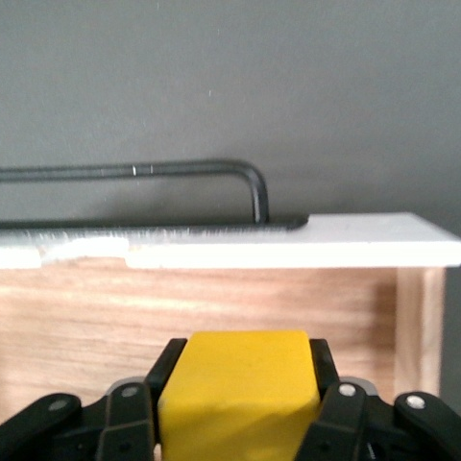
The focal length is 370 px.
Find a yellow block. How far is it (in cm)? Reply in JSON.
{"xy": [239, 399], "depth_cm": 10.5}
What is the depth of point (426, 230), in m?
0.186
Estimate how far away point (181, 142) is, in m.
0.323
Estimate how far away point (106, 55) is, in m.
0.310
